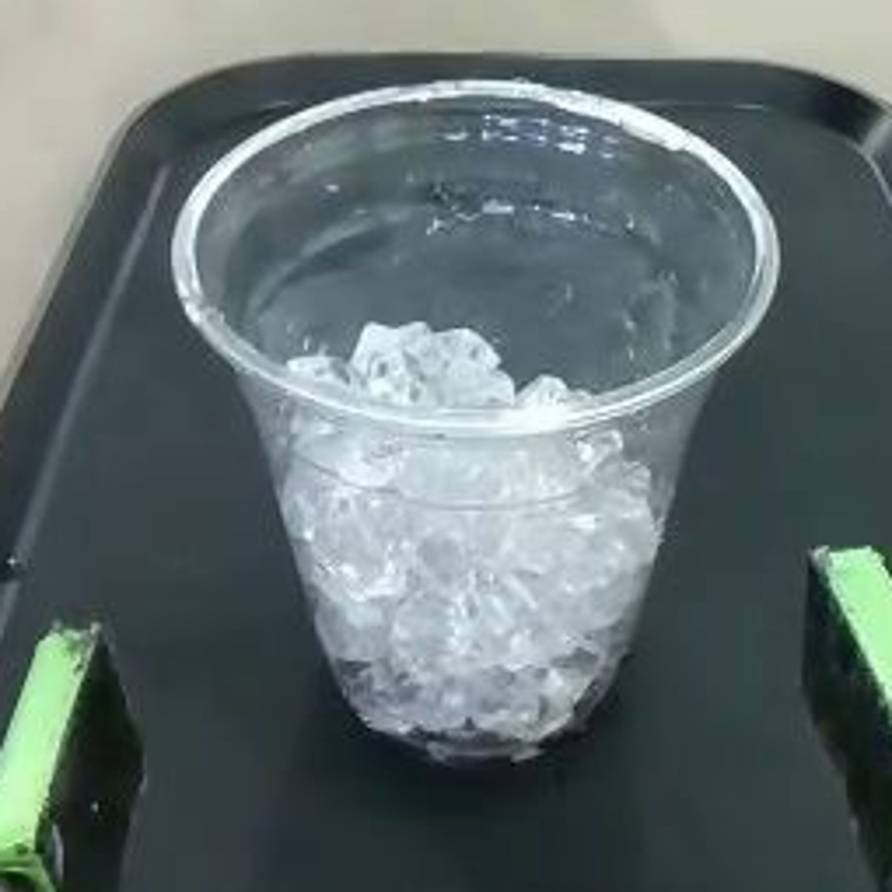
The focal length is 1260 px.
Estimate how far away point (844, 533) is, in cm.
28.3
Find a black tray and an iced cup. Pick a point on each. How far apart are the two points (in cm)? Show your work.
Black tray: at (330, 883), depth ≈ 21.5 cm
Iced cup: at (477, 295), depth ≈ 24.3 cm
Difference across the image ≈ 11.2 cm
Depth difference = 24.3 - 21.5 = 2.8 cm
Distance = √(difference across the image² + depth difference²) = √(11.2² + 2.8²) = 11.5 cm
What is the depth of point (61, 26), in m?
0.502
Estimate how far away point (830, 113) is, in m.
0.427
